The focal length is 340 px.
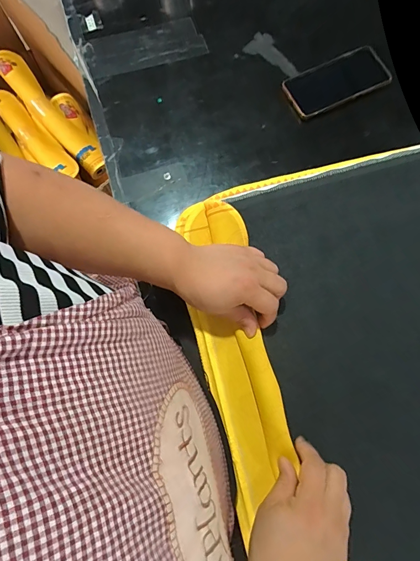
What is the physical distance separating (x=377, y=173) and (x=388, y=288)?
6.33 inches

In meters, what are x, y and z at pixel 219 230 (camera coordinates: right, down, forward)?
(0.012, -0.064, 0.438)

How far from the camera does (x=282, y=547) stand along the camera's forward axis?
0.960ft

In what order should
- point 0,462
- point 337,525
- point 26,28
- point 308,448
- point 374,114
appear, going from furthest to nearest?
point 26,28 > point 374,114 > point 308,448 > point 337,525 > point 0,462

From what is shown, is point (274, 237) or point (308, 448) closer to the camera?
point (308, 448)

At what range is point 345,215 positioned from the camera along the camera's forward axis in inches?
18.04

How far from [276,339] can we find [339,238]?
16.0cm

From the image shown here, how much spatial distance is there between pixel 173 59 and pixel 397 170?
41.7 centimetres

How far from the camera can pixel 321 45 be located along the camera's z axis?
60.8 centimetres

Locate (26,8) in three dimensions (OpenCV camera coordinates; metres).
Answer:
(-0.532, -0.786, 0.984)

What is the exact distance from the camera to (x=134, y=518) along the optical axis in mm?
172

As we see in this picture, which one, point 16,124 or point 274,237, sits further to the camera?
point 16,124

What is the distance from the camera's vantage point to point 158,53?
591 millimetres

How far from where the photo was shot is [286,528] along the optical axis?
0.30 metres

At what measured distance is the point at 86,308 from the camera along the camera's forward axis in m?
0.20

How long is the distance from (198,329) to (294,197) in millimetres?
220

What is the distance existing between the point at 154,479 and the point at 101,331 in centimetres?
9.1

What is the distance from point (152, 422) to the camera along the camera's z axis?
210 millimetres

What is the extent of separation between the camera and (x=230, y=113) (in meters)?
0.56

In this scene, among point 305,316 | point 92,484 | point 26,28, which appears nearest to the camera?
point 92,484

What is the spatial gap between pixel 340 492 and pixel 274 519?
2.82 inches

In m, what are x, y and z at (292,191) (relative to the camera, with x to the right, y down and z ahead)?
(0.113, -0.122, 0.465)

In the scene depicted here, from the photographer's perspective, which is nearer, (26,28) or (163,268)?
(163,268)
